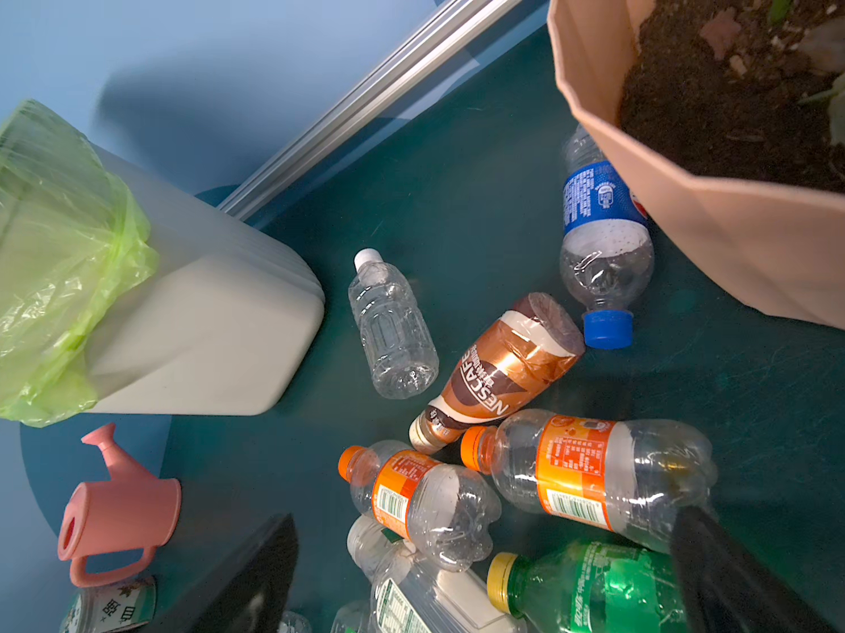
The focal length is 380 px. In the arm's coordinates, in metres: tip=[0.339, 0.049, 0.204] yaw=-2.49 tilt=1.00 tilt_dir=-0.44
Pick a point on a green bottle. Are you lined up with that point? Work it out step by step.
Green bottle: at (598, 594)
Going straight down, the gripper lands at: (618, 504)
Offset right in the picture: about -0.015 m
Offset up in the picture: about -0.040 m
Picture right, in the arm's axes = (cos(yaw), sin(yaw)) = (cos(-2.49), sin(-2.49)) = (-0.795, -0.606)
Picture up, in the arm's axes = (-sin(yaw), cos(yaw)) = (0.606, -0.795)
Move = offset right * picture right + offset up * picture up = -0.015 * (-0.795, -0.606) + (-0.040) * (0.606, -0.795) = (-0.012, 0.041) m
New position = tip + move = (0.339, 0.049) + (-0.012, 0.041) = (0.327, 0.090) m
Distance to move = sqrt((-0.012)^2 + 0.041^2) = 0.043 m
Lined up (within 0.02 m)? 0.043 >= 0.02, so no
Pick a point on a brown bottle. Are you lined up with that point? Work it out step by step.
Brown bottle: at (530, 346)
Going straight down, the gripper lands at: (618, 504)
Offset right in the picture: about -0.042 m
Offset up in the picture: about 0.088 m
Picture right, in the arm's axes = (cos(yaw), sin(yaw)) = (cos(-2.49), sin(-2.49)) = (-0.795, -0.606)
Picture up, in the arm's axes = (-sin(yaw), cos(yaw)) = (0.606, -0.795)
Move = offset right * picture right + offset up * picture up = -0.042 * (-0.795, -0.606) + 0.088 * (0.606, -0.795) = (0.087, -0.045) m
New position = tip + move = (0.339, 0.049) + (0.087, -0.045) = (0.426, 0.004) m
Distance to move = sqrt(0.087^2 + (-0.045)^2) = 0.098 m
Lined up (within 0.02 m)? 0.098 >= 0.02, so no
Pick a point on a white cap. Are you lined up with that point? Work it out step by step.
White cap: at (367, 256)
Going straight down, the gripper lands at: (618, 504)
Offset right in the picture: about -0.239 m
Offset up in the picture: about 0.225 m
Picture right, in the arm's axes = (cos(yaw), sin(yaw)) = (cos(-2.49), sin(-2.49)) = (-0.795, -0.606)
Picture up, in the arm's axes = (-sin(yaw), cos(yaw)) = (0.606, -0.795)
Move = offset right * picture right + offset up * picture up = -0.239 * (-0.795, -0.606) + 0.225 * (0.606, -0.795) = (0.326, -0.034) m
New position = tip + move = (0.339, 0.049) + (0.326, -0.034) = (0.665, 0.015) m
Distance to move = sqrt(0.326^2 + (-0.034)^2) = 0.328 m
Lined up (within 0.02 m)? 0.328 >= 0.02, so no
